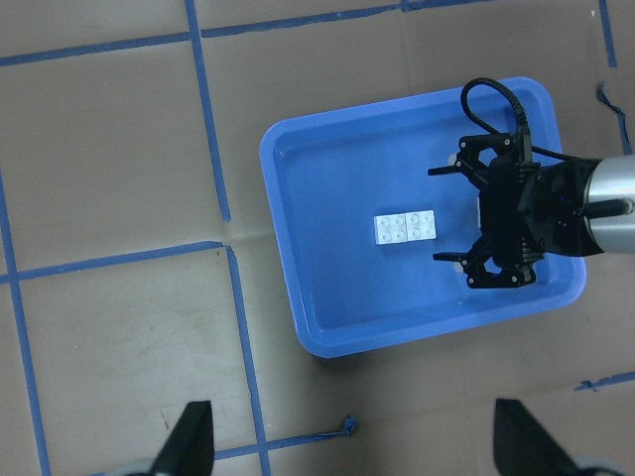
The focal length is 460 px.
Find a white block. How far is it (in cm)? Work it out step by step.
Position in the image: (389, 225)
Opposite edges: (375, 230), (405, 228)
Size in pixels = √((405 − 375)² + (230 − 228)²) = 30 px
Physical size ≈ 3.3 cm
Distance = focal length × physical size / size in pixels = 460 × 3.3 / 30 = 50.6 cm
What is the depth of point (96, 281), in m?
0.513
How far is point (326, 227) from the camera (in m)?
0.527
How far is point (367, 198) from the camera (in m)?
0.530
